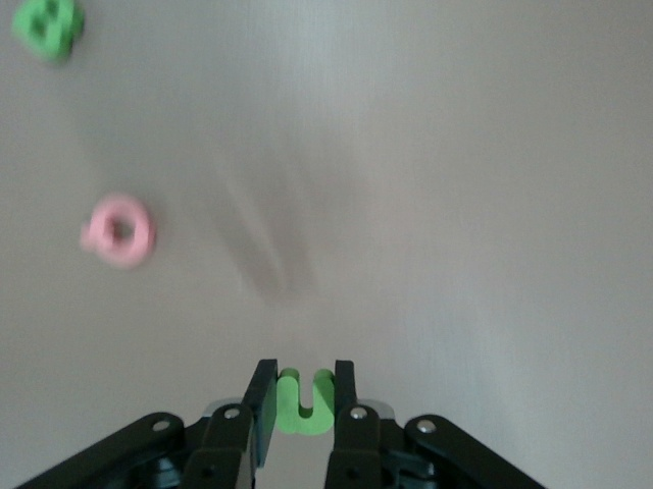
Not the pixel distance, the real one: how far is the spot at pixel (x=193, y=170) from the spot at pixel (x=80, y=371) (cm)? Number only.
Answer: 14.3
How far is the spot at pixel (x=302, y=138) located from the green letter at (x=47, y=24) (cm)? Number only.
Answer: 14.0
